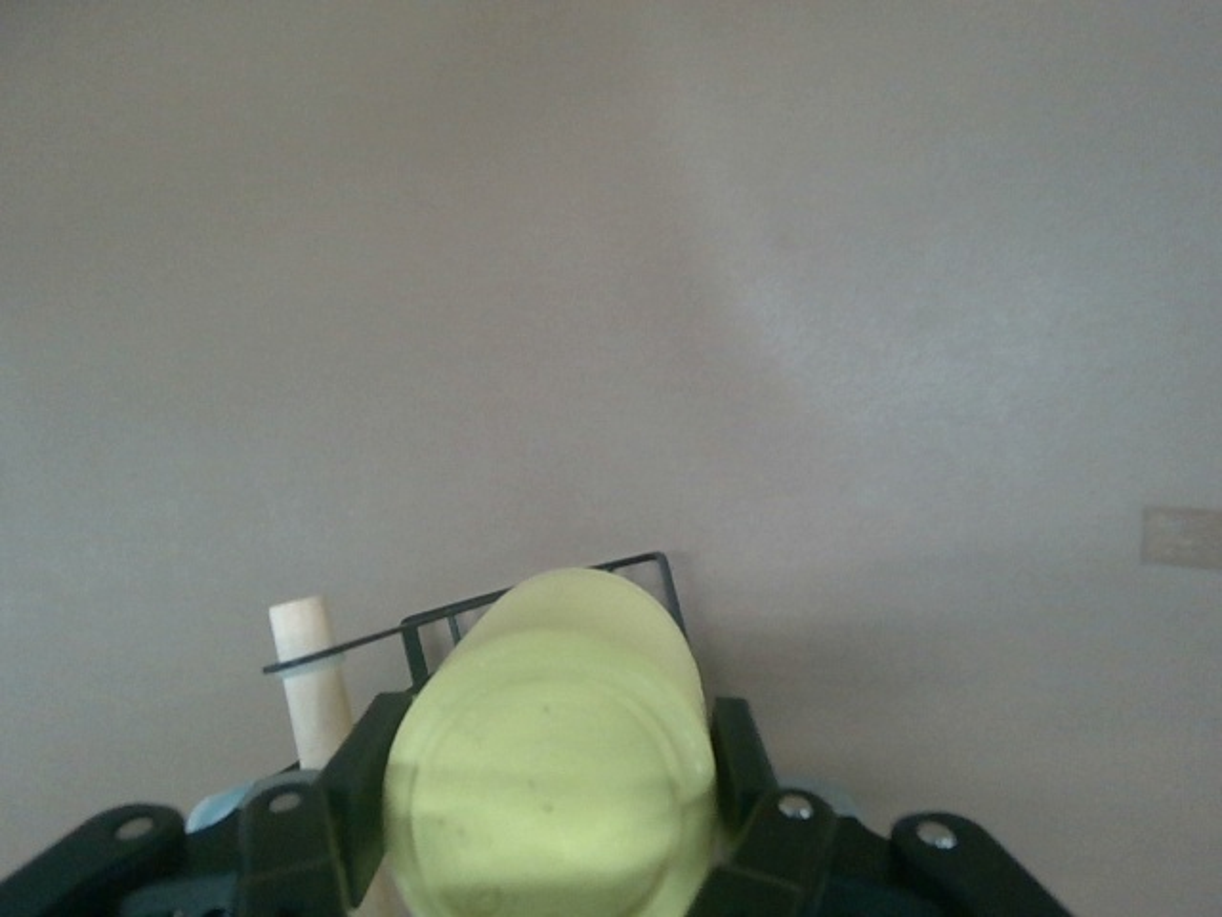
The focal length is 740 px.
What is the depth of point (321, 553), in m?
0.375
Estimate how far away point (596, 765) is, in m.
0.124
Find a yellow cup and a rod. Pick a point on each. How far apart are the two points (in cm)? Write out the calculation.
Yellow cup: pixel (556, 747), depth ~ 12.5 cm
Rod: pixel (308, 669), depth ~ 17.5 cm
Gap across the image ~ 6.3 cm
Depth gap = 17.5 - 12.5 = 5.0 cm
Distance = sqrt(gap across the image**2 + depth gap**2) = sqrt(6.3**2 + 5.0**2) = 8.0 cm
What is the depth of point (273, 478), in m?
0.384
